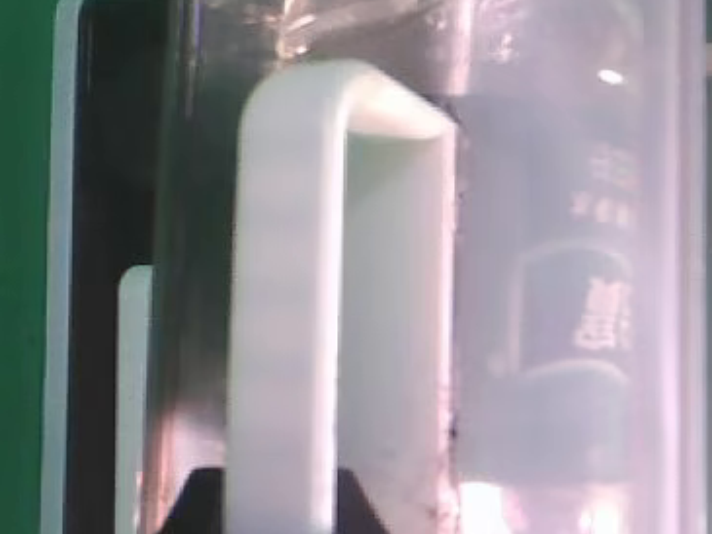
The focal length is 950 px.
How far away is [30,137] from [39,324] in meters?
0.07

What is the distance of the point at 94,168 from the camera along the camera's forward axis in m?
0.31

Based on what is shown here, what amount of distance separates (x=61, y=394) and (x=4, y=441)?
65mm

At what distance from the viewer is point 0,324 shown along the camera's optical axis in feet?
1.15

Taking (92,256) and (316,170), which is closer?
(316,170)

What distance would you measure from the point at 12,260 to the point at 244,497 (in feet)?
0.95

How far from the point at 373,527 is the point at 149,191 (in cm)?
22.4

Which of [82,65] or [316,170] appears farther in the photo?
[82,65]

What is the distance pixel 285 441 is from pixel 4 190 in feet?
0.96

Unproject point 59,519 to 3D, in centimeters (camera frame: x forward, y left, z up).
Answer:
(30.3, 9.5, -8.1)

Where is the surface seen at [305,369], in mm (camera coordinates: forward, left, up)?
(96, 5, -10)

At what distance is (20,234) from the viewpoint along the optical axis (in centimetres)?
36.2

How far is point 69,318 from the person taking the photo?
0.31 m

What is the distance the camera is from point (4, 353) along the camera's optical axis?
13.92 inches

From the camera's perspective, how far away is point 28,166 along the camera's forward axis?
0.37 m

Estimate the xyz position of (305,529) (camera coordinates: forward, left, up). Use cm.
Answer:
(9.4, 0.5, -2.6)

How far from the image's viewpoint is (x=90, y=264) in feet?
1.01

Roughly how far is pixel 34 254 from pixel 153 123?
9.7 centimetres

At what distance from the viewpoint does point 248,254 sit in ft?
0.32

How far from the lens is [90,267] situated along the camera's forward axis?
30.9 cm
